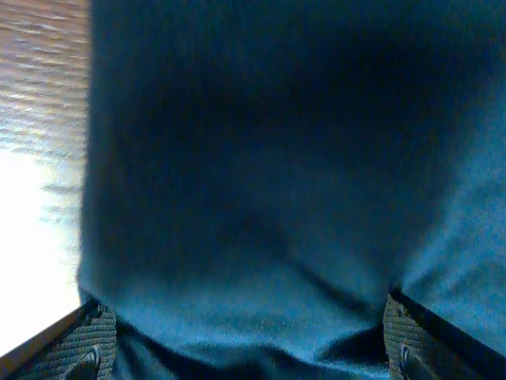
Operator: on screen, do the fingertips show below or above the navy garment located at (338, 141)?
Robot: below
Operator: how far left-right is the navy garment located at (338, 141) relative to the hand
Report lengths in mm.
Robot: right by 24
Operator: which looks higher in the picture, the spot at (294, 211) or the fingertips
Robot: the spot at (294, 211)
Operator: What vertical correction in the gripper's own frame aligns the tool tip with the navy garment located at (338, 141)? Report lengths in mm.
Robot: up by 44
